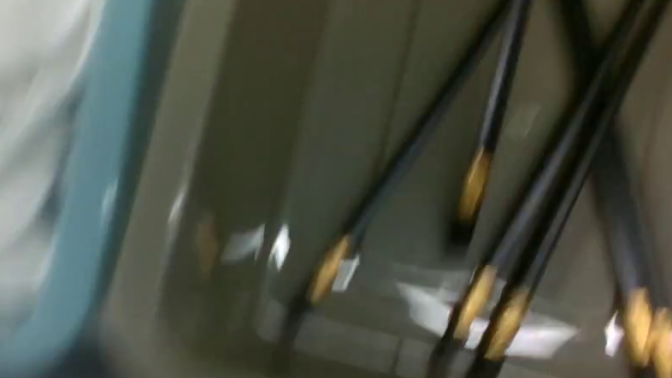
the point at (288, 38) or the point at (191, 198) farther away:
the point at (288, 38)
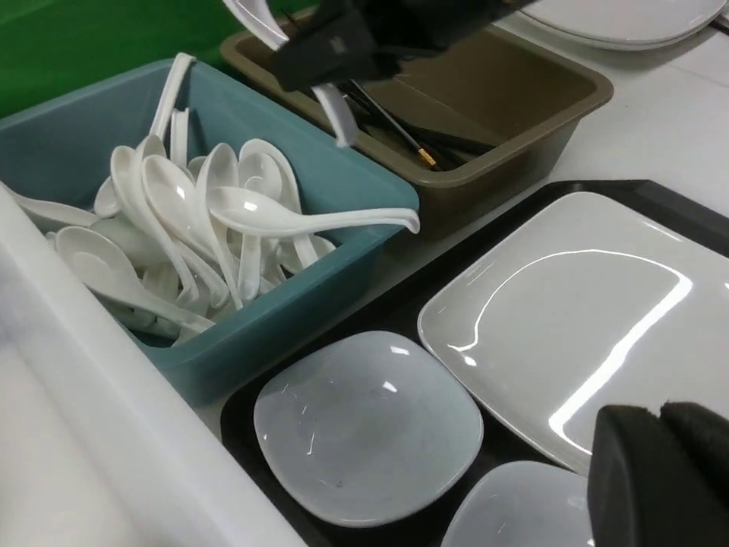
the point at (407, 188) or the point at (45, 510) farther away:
the point at (407, 188)
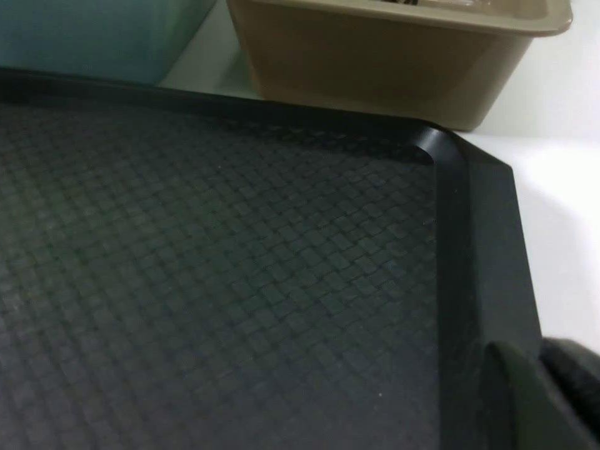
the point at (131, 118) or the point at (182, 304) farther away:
the point at (131, 118)
